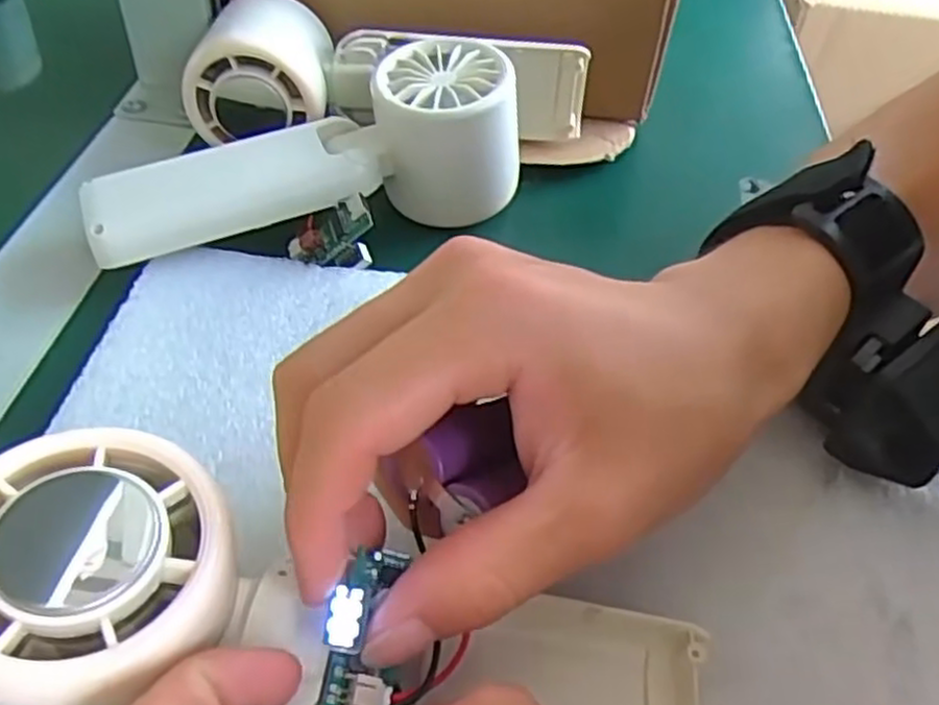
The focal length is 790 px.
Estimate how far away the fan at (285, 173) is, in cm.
29.4
